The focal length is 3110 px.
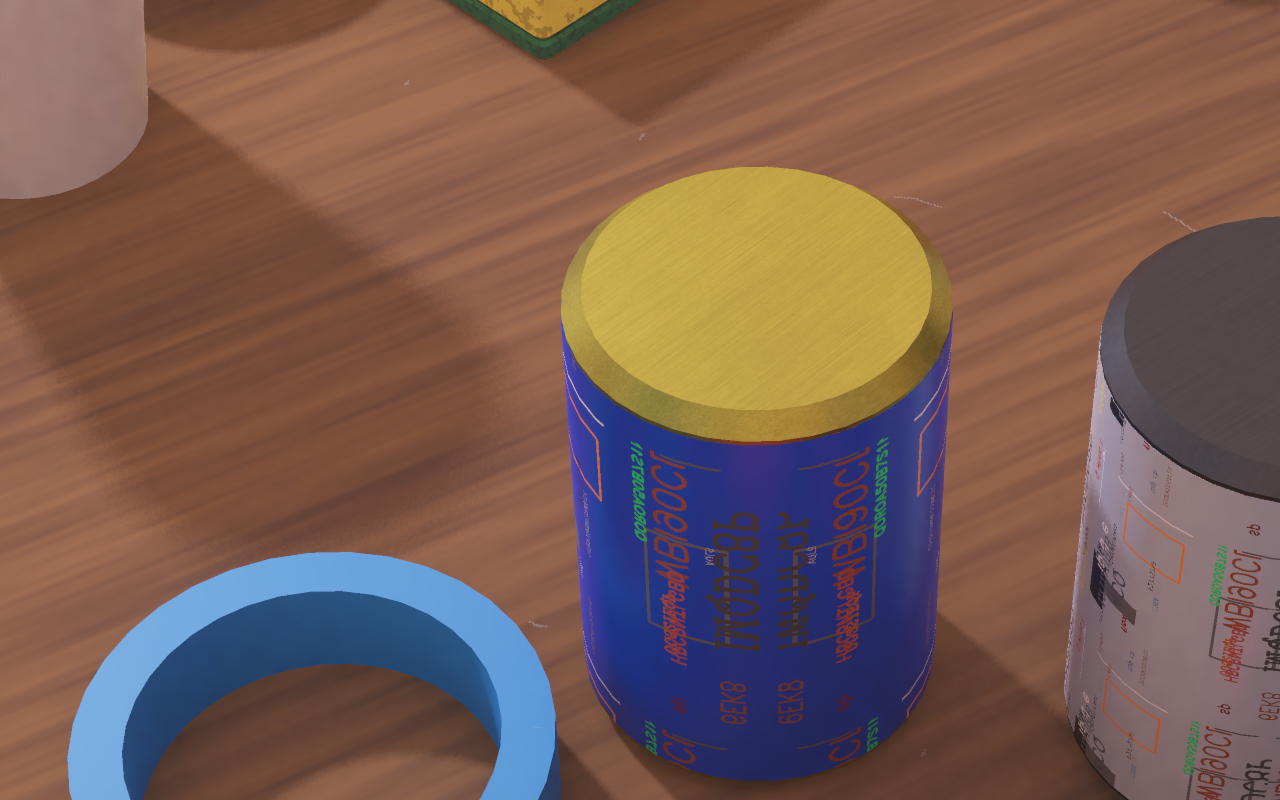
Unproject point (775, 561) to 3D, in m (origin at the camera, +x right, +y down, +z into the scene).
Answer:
(0.025, 0.030, 0.585)

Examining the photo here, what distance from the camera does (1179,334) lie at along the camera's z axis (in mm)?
571

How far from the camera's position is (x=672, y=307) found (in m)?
0.580

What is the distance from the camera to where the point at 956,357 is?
72.3 centimetres

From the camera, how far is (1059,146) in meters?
0.773

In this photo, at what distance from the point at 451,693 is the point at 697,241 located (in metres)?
0.124

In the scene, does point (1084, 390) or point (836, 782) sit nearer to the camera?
point (836, 782)

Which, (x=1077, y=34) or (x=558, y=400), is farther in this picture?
(x=1077, y=34)

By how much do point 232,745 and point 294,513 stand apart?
66 millimetres

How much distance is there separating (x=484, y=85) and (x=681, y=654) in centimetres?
23.3

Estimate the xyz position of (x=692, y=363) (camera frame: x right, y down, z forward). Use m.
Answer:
(0.010, -0.007, 0.570)

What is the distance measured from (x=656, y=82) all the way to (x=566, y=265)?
0.071 metres

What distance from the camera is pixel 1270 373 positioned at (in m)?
0.563

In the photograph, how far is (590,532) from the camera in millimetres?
610

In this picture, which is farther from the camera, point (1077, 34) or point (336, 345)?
point (1077, 34)

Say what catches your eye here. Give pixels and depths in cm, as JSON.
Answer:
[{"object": "can", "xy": [758, 468], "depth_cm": 56.6}]

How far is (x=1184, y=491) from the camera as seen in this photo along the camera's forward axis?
0.558 metres

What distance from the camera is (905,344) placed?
0.571 metres
